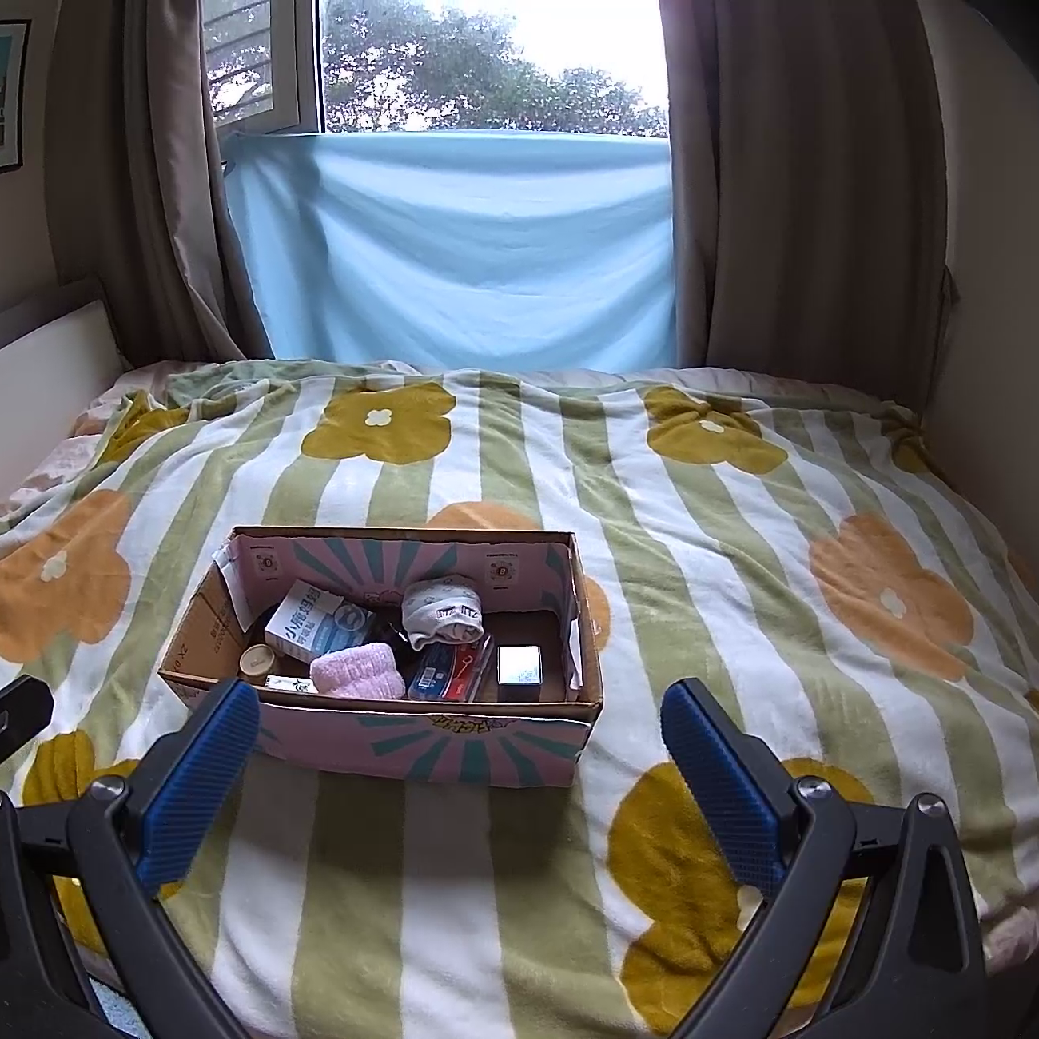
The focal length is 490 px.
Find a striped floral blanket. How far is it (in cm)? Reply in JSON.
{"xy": [736, 560], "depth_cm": 48.2}
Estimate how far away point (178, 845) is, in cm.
6.8
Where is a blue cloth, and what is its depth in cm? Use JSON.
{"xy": [480, 248], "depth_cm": 100.7}
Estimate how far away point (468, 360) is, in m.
1.187
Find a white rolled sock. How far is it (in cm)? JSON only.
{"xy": [444, 612], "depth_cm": 39.2}
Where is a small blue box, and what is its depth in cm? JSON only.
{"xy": [520, 664], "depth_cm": 37.9}
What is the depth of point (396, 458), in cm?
70.0
